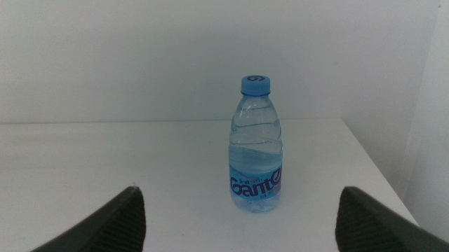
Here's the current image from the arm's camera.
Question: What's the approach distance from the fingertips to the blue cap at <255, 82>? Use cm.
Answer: 23.1

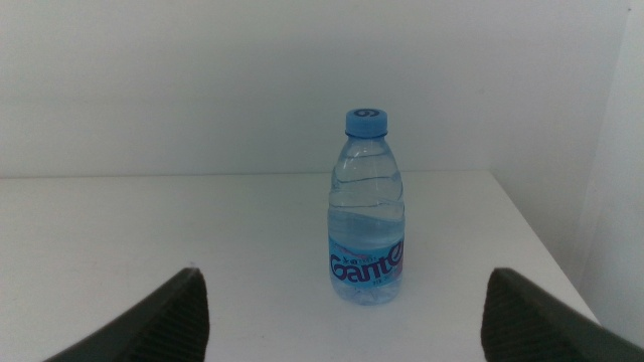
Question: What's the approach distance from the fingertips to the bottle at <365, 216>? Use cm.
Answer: 22.6

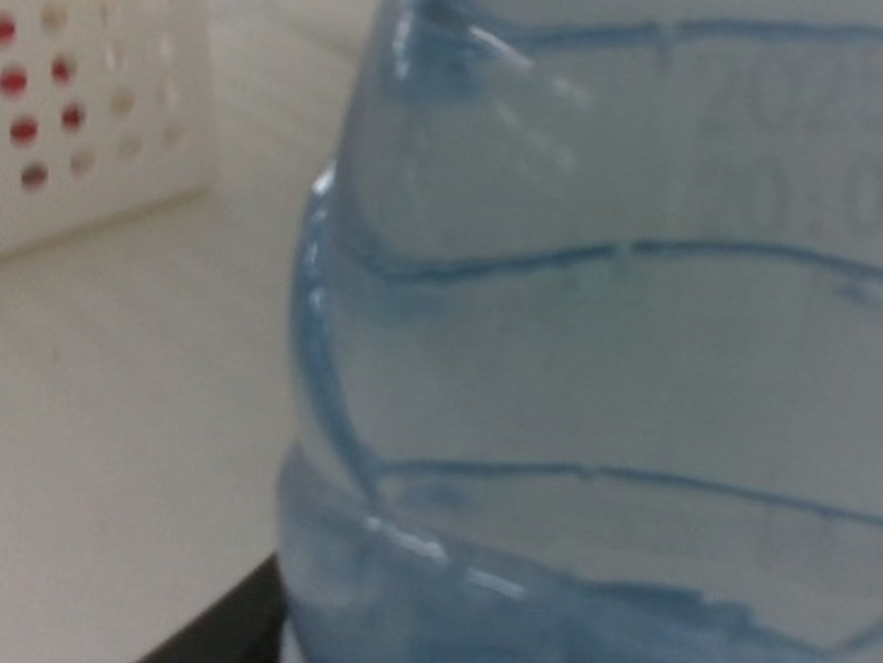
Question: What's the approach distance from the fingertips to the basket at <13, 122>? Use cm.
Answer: 21.8

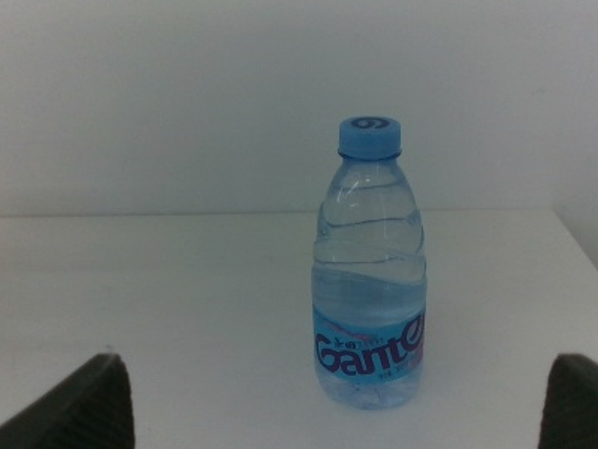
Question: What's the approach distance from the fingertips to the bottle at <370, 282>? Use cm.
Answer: 22.6

